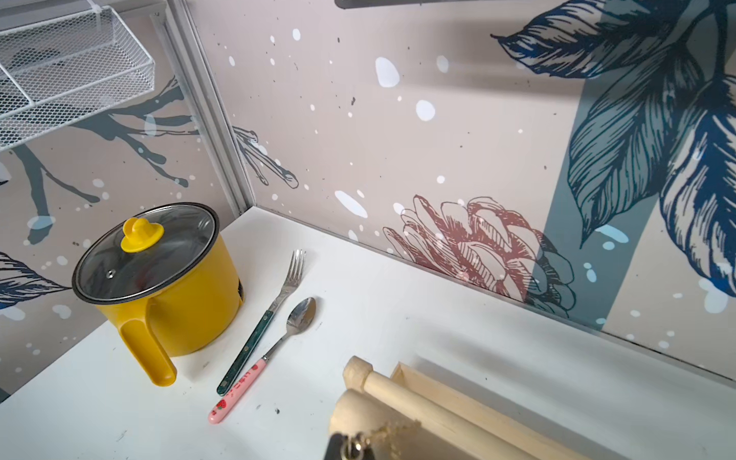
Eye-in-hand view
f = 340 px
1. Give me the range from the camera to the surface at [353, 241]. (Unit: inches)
Somewhere near 24.0 inches.
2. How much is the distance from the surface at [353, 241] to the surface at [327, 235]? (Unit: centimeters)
It comes to 5.0 centimeters.
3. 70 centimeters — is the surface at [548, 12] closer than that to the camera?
yes
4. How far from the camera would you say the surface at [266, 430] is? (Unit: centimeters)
It's roughly 35.0 centimeters from the lens.
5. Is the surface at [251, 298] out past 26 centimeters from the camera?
yes
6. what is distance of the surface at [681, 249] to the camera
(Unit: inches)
About 13.7 inches.
